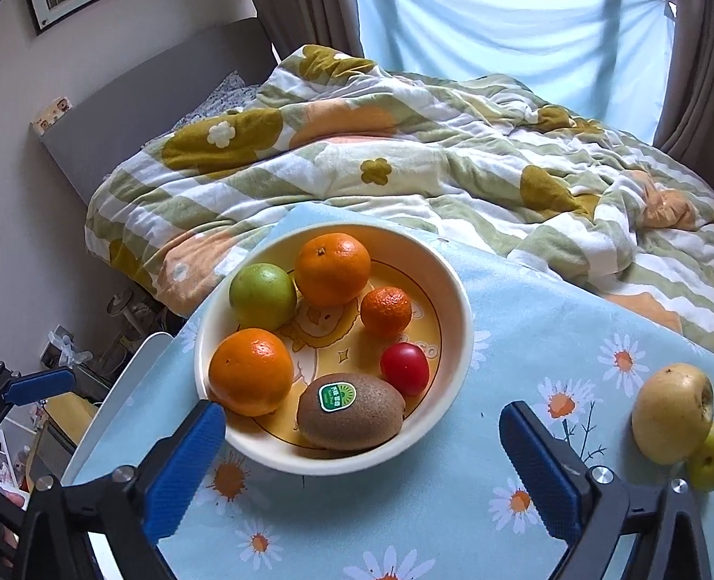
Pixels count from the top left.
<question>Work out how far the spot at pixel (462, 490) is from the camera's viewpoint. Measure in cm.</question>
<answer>16.8 centimetres</answer>
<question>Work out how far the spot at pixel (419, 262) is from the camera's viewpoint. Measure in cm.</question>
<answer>25.0 centimetres</answer>
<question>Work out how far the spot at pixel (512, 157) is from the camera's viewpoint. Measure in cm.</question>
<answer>58.3 centimetres</answer>
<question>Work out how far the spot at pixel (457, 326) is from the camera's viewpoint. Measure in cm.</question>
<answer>20.7 centimetres</answer>
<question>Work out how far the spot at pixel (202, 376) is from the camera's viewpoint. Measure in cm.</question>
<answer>20.7 centimetres</answer>
